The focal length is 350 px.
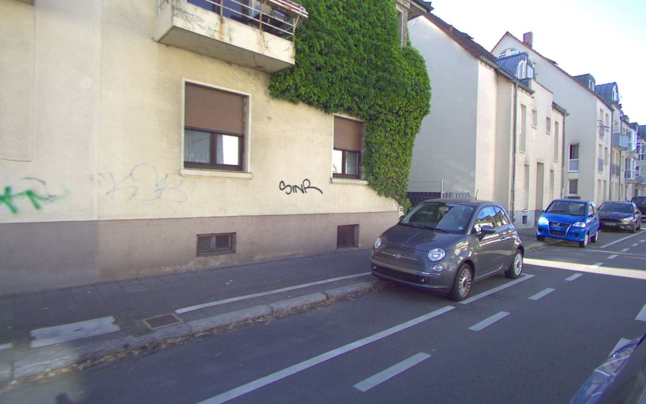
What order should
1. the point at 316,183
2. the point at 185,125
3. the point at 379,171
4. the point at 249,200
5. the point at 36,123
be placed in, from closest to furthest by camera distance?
the point at 36,123, the point at 185,125, the point at 249,200, the point at 316,183, the point at 379,171

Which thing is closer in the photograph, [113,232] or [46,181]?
[46,181]

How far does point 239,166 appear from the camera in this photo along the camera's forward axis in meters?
7.20

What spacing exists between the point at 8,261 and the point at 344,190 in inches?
257

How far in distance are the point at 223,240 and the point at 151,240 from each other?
1383mm

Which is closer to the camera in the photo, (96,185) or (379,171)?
(96,185)

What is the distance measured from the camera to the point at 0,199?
473 cm

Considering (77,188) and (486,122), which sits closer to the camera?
(77,188)

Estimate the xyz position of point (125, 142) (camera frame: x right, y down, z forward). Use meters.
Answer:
(-3.22, -0.93, 5.71)

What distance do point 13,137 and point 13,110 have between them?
345mm

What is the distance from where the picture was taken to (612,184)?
98.8ft

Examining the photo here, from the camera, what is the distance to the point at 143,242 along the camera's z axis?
5913 millimetres

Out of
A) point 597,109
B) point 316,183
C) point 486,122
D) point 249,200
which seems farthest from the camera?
point 597,109

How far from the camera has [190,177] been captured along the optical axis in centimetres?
642

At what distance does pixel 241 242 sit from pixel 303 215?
1.67 meters

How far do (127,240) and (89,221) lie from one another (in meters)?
0.61

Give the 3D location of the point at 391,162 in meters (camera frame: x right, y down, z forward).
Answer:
(1.91, -1.07, 9.85)

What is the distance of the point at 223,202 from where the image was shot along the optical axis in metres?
6.85

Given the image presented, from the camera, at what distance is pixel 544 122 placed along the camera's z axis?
18372 millimetres

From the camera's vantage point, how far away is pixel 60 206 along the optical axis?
17.0ft

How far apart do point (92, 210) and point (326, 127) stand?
5.15 meters

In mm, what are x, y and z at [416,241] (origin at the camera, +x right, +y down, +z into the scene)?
(1452, 587, 5461)

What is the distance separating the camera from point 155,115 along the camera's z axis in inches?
235
